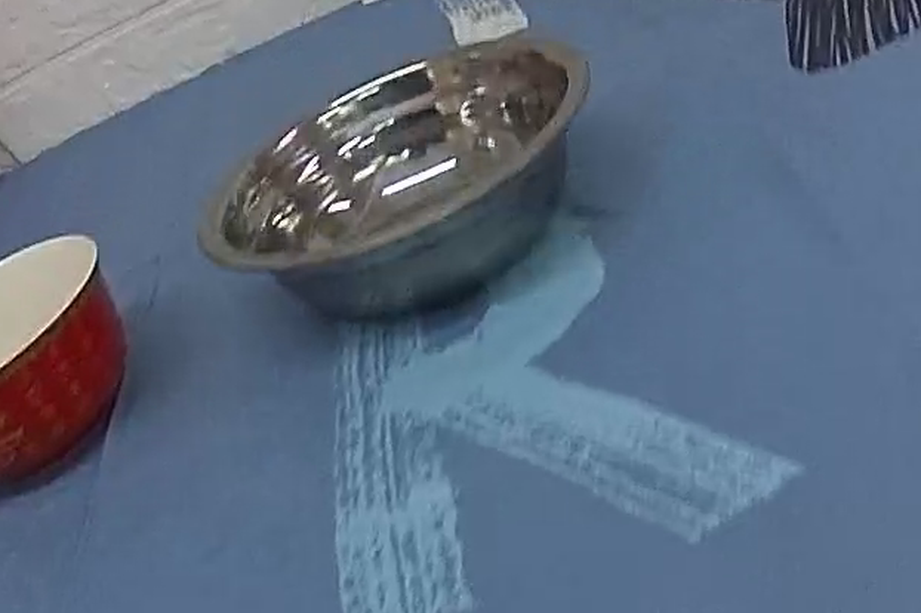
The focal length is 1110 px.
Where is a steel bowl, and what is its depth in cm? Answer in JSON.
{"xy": [434, 145], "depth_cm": 40.0}
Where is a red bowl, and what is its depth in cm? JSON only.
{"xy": [15, 366], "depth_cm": 35.5}
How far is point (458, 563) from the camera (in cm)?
26.7
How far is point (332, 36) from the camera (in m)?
0.690
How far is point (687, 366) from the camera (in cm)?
28.3
